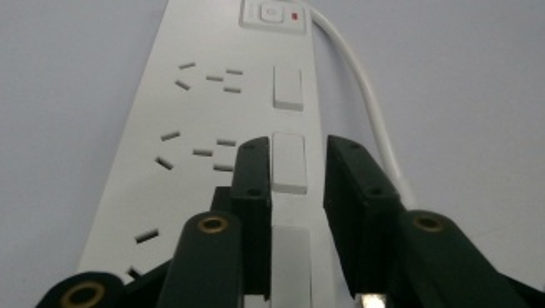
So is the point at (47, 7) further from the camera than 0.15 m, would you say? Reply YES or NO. YES
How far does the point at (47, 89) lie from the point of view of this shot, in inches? ~7.2 in
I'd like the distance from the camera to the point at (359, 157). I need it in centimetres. ~9.0 cm
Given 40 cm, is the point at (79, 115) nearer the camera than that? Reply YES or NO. YES
